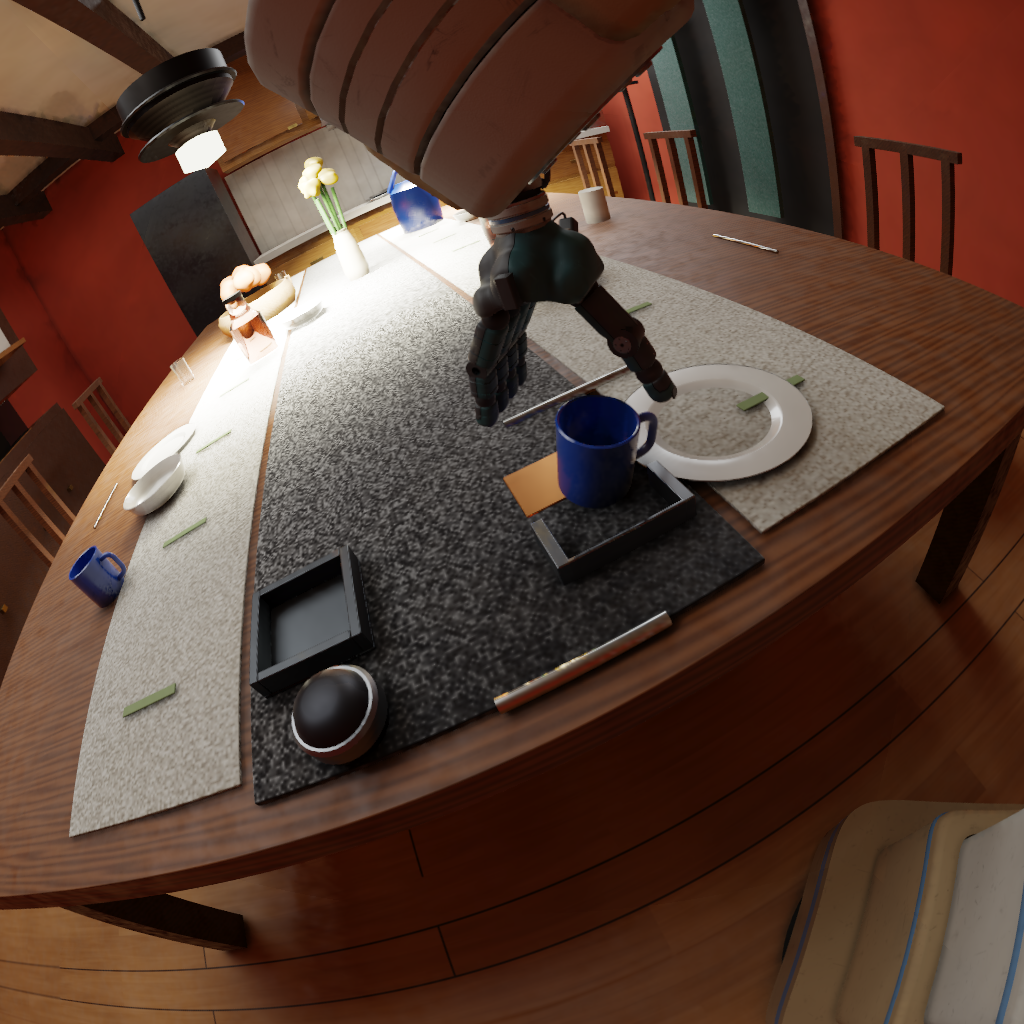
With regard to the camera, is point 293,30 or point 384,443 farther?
point 384,443

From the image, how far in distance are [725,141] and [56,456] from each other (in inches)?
211.04

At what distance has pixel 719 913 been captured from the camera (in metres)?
0.738

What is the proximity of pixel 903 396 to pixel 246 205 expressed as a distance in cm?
501.0

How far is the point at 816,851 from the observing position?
738 mm

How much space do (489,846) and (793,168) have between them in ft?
12.963

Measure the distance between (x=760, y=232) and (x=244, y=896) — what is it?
7.541ft

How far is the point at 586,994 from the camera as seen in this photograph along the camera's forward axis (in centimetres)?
68.7

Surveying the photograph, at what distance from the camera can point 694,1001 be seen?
24.18 inches

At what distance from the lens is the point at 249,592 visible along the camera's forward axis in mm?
670

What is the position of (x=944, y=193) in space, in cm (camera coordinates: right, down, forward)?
(140.2, -103.2, 100.1)

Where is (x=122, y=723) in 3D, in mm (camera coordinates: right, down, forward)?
(-558, 303, 540)

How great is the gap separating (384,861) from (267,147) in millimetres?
4819

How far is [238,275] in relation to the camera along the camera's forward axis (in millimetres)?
2021

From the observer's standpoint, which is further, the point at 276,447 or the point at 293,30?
the point at 276,447

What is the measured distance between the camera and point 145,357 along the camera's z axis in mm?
4067

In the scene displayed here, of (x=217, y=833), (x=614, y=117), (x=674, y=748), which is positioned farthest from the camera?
(x=614, y=117)

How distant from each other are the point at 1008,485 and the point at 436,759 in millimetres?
1880

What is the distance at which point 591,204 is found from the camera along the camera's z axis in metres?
1.536

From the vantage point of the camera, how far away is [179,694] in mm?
552

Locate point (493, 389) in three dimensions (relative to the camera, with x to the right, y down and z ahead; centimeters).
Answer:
(-2.0, -13.0, 53.3)

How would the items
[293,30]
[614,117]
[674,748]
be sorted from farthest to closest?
[614,117], [674,748], [293,30]

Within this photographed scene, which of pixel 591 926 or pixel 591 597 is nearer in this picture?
pixel 591 597
